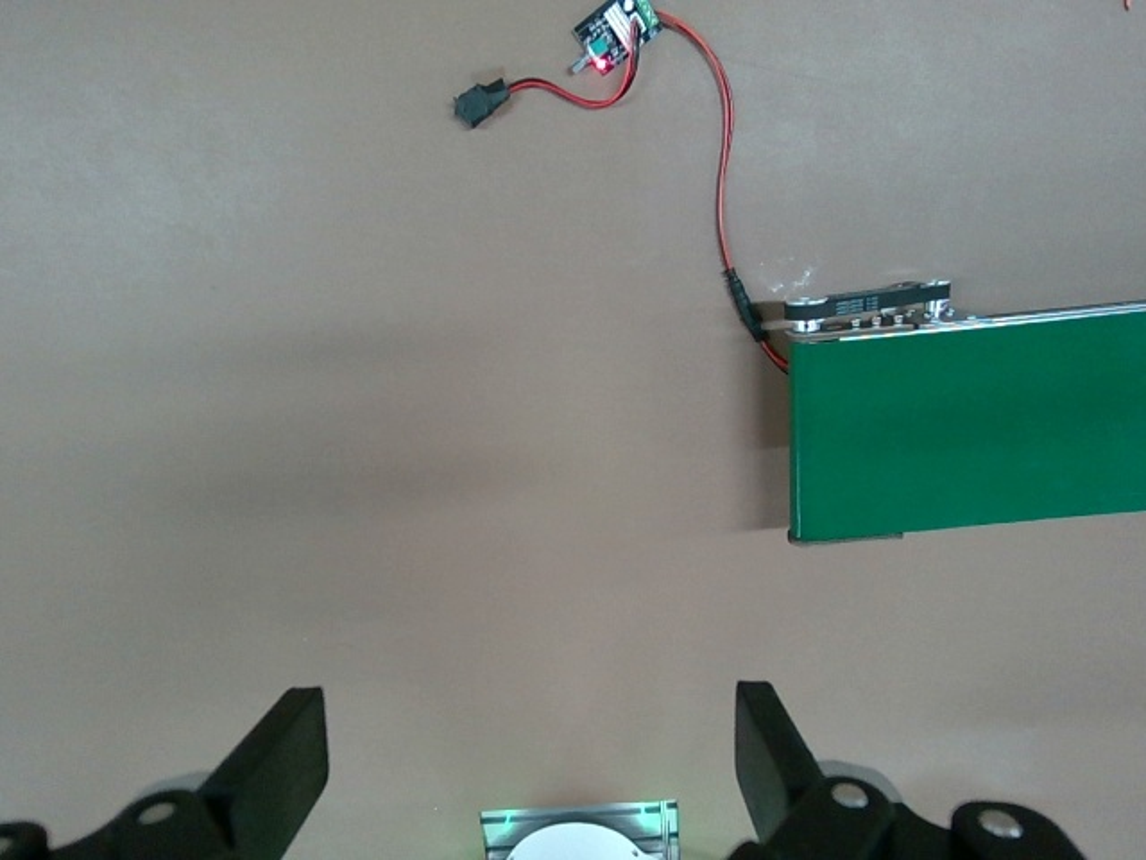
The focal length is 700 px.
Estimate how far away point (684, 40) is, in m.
0.47
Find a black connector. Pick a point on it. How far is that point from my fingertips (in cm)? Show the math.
Where the fingertips would meet: pixel (535, 700), depth ≈ 16.4 cm
Black connector: pixel (475, 106), depth ≈ 47.0 cm
Ahead = object depth - fingertip depth = 47.0 - 16.4 = 30.6 cm
Right of the fingertips ≈ -6.0 cm
Down from the fingertips ≈ -28.7 cm
Total distance = √(ahead² + right² + down²) = √(30.6² + (-6.0)² + (-28.7)²) = 42.4 cm
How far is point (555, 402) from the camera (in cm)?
55.0
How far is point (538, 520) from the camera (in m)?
0.58
